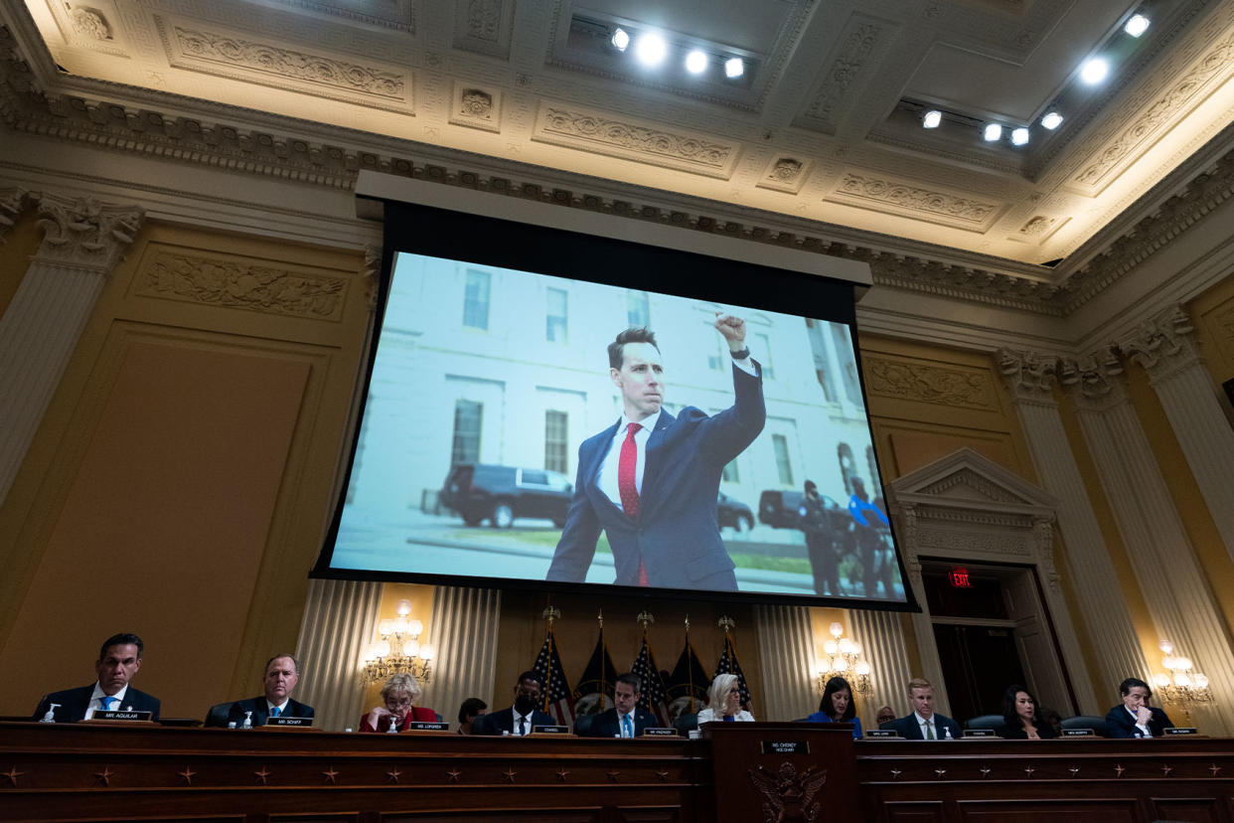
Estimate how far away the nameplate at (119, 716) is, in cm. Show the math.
Opposite edges: (91, 716), (154, 717)
Physical size ≈ 24.9 cm
Size in the image = √((154 - 91)² + (717 - 716)²) = 63 px
Focal length ≈ 730 px
Depth = focal length × physical size / size in the image = 730 × 24.9 / 63 = 288.5 cm
